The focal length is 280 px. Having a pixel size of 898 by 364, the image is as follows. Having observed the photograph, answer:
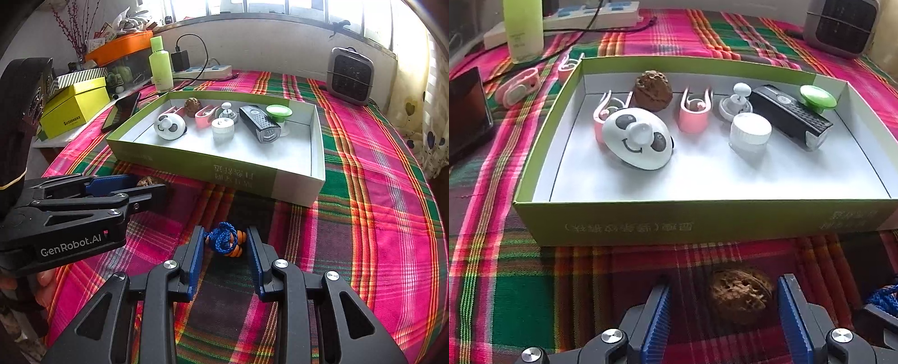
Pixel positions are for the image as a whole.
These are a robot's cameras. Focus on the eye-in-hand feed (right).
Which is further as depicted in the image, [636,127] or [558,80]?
[558,80]

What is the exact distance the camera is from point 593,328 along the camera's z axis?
11.0 centimetres

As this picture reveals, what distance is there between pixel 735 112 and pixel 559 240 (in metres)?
0.146

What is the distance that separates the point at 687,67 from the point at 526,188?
15.4cm

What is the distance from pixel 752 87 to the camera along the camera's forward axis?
226mm

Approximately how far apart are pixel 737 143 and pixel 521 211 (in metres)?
0.135

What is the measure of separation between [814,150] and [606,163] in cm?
15.1

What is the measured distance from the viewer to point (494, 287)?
0.388 ft

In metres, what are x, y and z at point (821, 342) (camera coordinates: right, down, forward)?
(0.042, 0.047, 0.064)

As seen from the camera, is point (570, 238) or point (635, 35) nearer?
point (570, 238)

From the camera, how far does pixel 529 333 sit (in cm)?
10.6

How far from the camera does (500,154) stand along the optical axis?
0.181 m

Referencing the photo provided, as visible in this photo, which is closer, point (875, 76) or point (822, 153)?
point (822, 153)

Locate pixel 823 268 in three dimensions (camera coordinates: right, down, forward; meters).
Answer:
(0.081, 0.047, 0.132)

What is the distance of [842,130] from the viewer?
8.58 inches

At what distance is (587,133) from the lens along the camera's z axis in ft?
0.628

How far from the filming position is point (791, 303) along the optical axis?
86mm
